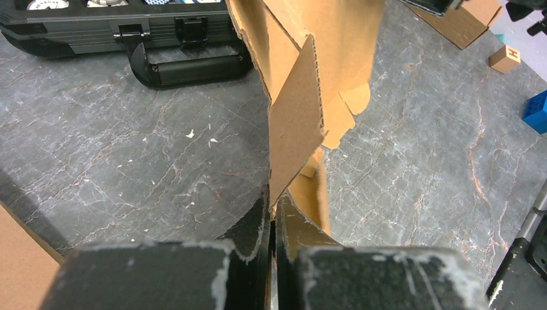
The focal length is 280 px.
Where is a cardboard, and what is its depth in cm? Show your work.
Position in the image: (504, 59)
Opposite edges: (498, 50), (512, 69)
Size in pixels = sqrt((512 - 498)**2 + (69 - 50)**2) = 24 px
True size ~ 4.0 cm
Distance from the camera = focal length * true size / size in pixels = 280 * 4.0 / 24 = 46.7 cm
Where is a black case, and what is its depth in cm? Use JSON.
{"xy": [79, 29], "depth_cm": 26.0}
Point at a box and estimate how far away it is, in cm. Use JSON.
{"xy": [466, 22], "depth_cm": 46.3}
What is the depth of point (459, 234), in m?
0.342
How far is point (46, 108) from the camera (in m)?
0.274
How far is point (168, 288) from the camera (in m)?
0.030
